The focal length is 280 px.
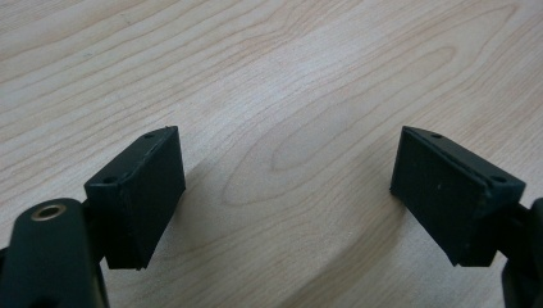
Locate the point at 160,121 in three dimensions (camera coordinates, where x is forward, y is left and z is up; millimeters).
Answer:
(120, 48, 14)

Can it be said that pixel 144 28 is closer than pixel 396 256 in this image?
No

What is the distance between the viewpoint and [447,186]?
0.071 metres

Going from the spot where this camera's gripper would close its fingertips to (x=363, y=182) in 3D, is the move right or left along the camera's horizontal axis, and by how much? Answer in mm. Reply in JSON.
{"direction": "right", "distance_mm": 32}

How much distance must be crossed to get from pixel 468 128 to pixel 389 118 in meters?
0.034

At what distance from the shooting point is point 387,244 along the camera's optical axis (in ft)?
0.336

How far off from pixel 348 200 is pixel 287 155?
0.099ft

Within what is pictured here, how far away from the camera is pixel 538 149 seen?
11.7 centimetres

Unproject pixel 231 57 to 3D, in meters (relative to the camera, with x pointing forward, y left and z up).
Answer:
(0.134, 0.020, 0.047)

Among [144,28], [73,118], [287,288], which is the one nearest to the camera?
[287,288]

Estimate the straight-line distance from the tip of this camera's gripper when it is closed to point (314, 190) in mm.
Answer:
23

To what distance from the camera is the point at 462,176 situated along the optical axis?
66 mm

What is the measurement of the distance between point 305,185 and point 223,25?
0.304 feet

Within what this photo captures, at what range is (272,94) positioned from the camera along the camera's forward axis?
0.127 m

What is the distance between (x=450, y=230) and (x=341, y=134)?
5.8 cm

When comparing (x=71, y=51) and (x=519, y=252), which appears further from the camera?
(x=71, y=51)

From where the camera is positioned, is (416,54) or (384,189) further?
(416,54)

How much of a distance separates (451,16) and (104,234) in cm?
18.1

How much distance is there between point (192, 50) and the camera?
13.5 centimetres

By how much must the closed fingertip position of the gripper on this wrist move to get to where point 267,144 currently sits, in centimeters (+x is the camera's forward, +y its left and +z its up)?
(1.0, 0.7, -0.1)

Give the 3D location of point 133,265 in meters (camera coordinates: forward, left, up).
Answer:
(0.069, 0.034, -0.028)

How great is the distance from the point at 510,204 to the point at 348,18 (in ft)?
0.385

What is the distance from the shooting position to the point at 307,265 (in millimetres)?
100

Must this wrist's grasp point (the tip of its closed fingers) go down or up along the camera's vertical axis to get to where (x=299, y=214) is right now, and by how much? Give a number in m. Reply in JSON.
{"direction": "down", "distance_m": 0.028}

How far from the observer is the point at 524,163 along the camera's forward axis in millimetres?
114

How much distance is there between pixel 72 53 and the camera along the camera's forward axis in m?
0.133

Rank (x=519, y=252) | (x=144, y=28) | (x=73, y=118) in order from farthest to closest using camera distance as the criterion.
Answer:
(x=144, y=28) → (x=73, y=118) → (x=519, y=252)
